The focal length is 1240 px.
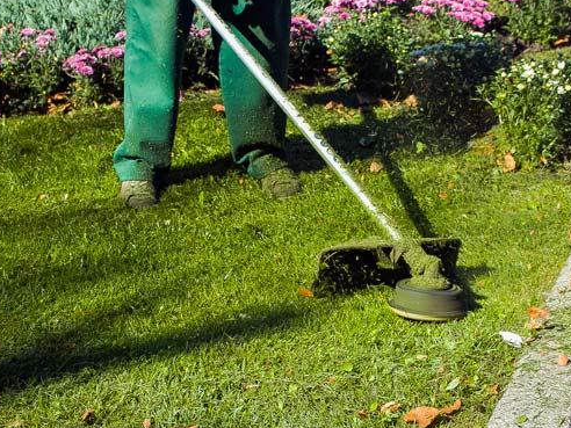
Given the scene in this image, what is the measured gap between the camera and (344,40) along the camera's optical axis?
6.72 metres

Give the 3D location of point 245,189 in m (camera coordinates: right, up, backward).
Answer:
(-0.17, 0.11, -5.39)

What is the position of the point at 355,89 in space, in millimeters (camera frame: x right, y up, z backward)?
(386, 682, -6814)

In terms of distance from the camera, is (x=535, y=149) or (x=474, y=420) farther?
(x=535, y=149)

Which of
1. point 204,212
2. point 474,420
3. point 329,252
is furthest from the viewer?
point 204,212

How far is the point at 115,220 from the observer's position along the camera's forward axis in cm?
505

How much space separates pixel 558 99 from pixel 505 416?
2.49 meters

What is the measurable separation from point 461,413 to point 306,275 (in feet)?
3.54

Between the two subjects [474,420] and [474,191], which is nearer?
[474,420]

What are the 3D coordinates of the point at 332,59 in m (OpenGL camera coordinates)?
(0.26, 0.84, -6.77)

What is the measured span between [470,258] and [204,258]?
1003 mm

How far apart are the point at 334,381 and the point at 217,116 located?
9.03 ft

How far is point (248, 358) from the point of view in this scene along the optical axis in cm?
393

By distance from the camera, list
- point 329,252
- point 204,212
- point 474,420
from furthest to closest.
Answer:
point 204,212 > point 329,252 > point 474,420

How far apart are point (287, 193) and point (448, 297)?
144cm

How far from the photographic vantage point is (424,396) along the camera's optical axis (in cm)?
369

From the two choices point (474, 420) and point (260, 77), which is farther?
point (260, 77)

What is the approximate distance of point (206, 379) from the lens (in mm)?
3802

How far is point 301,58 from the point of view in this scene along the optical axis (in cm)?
699

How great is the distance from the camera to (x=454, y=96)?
615 centimetres

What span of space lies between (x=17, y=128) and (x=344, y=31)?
1828mm

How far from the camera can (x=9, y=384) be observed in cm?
382

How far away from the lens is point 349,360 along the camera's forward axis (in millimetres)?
3896
